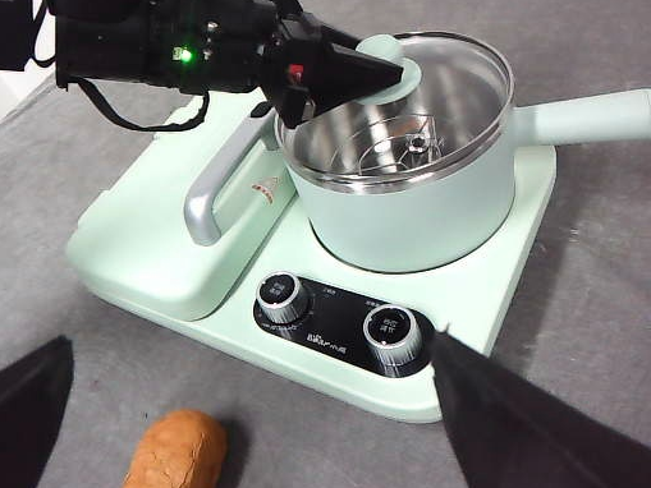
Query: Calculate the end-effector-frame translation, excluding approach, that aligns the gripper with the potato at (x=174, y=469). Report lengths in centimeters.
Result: left: 5.1 centimeters / down: 21.9 centimeters
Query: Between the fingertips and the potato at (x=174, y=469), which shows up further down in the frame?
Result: the potato at (x=174, y=469)
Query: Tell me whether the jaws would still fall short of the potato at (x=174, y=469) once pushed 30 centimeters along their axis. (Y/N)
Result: N
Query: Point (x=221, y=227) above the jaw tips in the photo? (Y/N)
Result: Y
